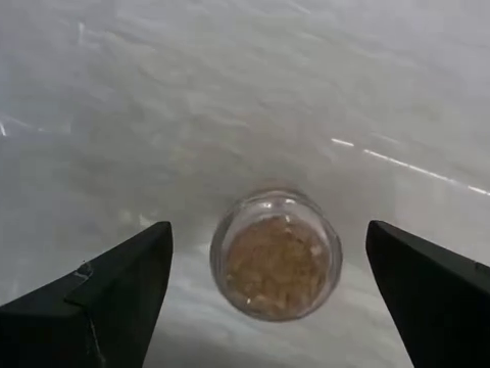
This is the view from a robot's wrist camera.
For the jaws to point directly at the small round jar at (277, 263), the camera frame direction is down.
